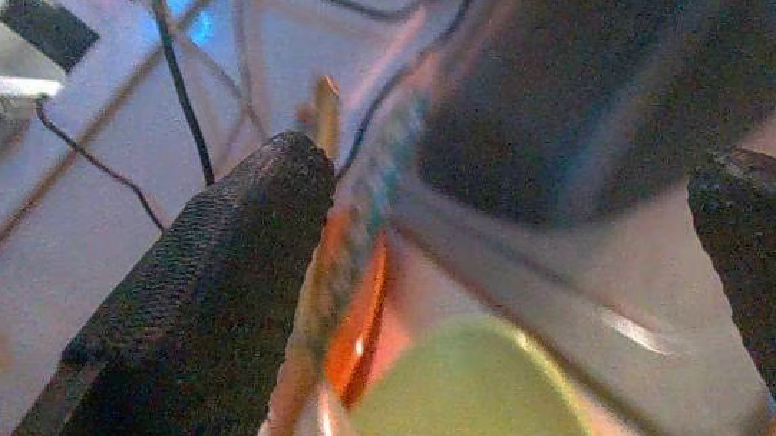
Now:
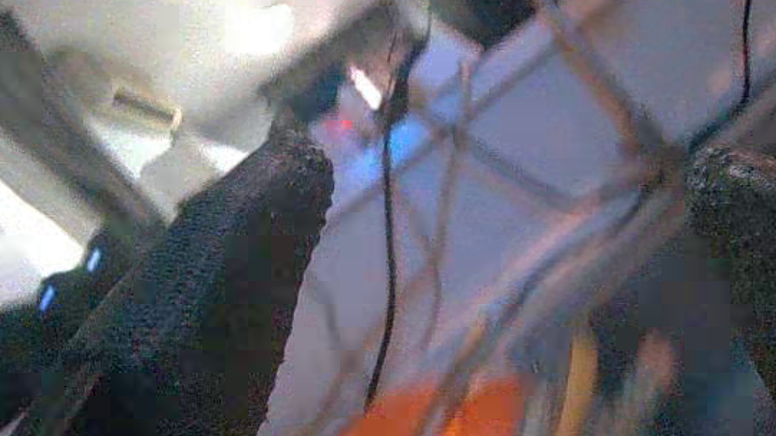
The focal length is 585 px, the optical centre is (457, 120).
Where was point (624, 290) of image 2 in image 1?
[460, 92]
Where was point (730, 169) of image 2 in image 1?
on the gripper
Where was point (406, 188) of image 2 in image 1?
[194, 43]
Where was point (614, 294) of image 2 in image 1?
[451, 99]
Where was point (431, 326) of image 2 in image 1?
hidden
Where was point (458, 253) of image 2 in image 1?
[279, 100]
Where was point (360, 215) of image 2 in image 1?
[146, 89]
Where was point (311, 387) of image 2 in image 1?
hidden
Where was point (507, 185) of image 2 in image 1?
[316, 14]
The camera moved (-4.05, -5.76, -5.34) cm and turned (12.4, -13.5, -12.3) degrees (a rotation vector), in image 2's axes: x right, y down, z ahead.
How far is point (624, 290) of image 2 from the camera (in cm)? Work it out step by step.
Same point in image 1: (460, 92)
Lens distortion: small
With the camera's turn undone = (460, 92) rotated by (-12.4, 13.5, 12.3) degrees = (593, 237)
Disparity in y = 237 − 290 = -53 px
Pixels from centre = 237 − 120 = 117 px
Depth = (focal length × move down − pixels from centre × move ahead) ÷ disparity = (585 × (-5.76) − 117 × (-5.34)) ÷ (-53) = (-3369.6 − (-624.78)) ÷ (-53) = -2744.82 ÷ (-53) = 51.8 cm
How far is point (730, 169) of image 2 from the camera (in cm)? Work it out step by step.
Same point in image 1: it moves with the camera, so can't triangulate
Depth by eye ≈ 8.9 cm
